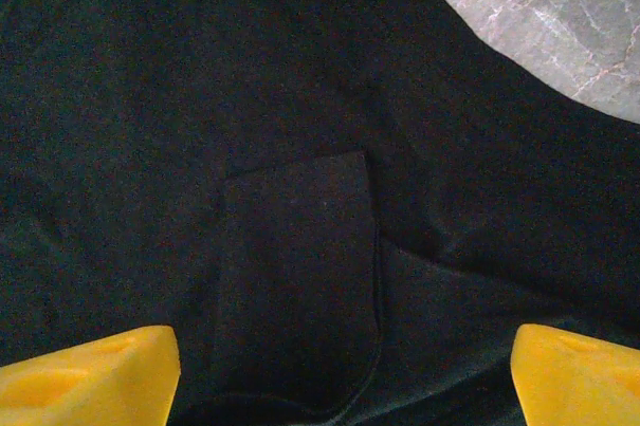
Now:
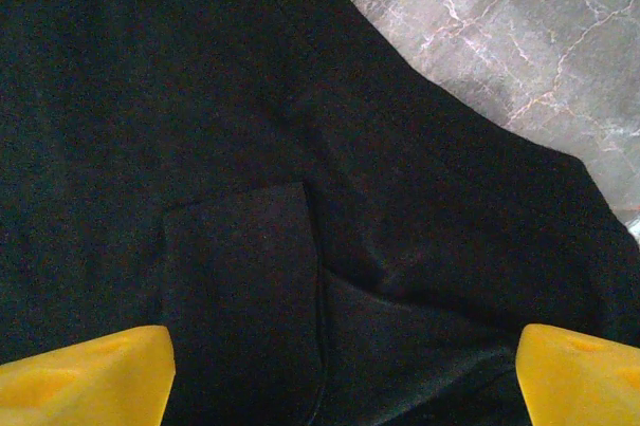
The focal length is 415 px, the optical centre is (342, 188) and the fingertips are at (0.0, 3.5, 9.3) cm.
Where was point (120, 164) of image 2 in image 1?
[183, 132]
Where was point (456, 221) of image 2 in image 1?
[519, 190]
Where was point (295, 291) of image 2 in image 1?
[352, 260]
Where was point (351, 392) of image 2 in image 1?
[406, 361]
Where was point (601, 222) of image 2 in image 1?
out of view
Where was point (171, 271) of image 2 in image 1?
[230, 237]
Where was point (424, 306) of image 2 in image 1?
[484, 275]
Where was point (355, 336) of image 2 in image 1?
[413, 305]
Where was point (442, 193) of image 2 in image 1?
[506, 163]
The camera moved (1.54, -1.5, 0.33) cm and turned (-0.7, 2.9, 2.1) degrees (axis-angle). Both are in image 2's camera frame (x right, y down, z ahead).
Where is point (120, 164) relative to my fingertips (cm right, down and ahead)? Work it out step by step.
Same point in image 1: (183, 132)
Lens distortion: small
With the camera's turn undone = (183, 132) rotated by (0.7, -2.9, -2.1) degrees = (156, 132)
Parallax in x = 156 - 120 = 36 px
Pixels from centre = 156 - 342 = -186 px
Depth = (focal length * move right - pixels from centre * move ahead) / parallax = (415 * 1.54 - (-186) * 0.33) / 36 = (639.1 - (-61.38)) / 36 = 700.48 / 36 = 19.5 cm
Right of the camera = (x - centre x) * depth / focal length = (120 - 342) * 19.5 / 415 = -10.4 cm
Down from the camera = (y - centre y) * depth / focal length = (164 - 188) * 19.5 / 415 = -1.1 cm
Offset = (right, down, depth) - fingertips = (-10.4, -1.1, 19.5) - (0.0, 3.5, 9.3) = (-10.4, -4.6, 10.2) cm
Between the fingers? no
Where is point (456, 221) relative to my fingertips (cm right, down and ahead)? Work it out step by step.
Same point in image 1: (519, 190)
Lens distortion: small
With the camera's turn undone = (519, 190) rotated by (0.7, -2.9, -2.1) degrees = (495, 179)
Parallax in y = 179 - 221 = -42 px
Pixels from centre = 179 - 188 = -9 px
Depth = (focal length * move down - pixels from centre * move ahead) / parallax = (415 * (-1.5) - (-9) * 0.33) / (-42) = (-622.5 - (-2.97)) / (-42) = -619.53 / (-42) = 14.8 cm
Right of the camera = (x - centre x) * depth / focal length = (456 - 342) * 14.8 / 415 = 4.1 cm
Down from the camera = (y - centre y) * depth / focal length = (221 - 188) * 14.8 / 415 = 1.2 cm
Offset = (right, down, depth) - fingertips = (4.1, 1.2, 14.8) - (0.0, 3.5, 9.3) = (4.1, -2.3, 5.5) cm
Between the fingers? no
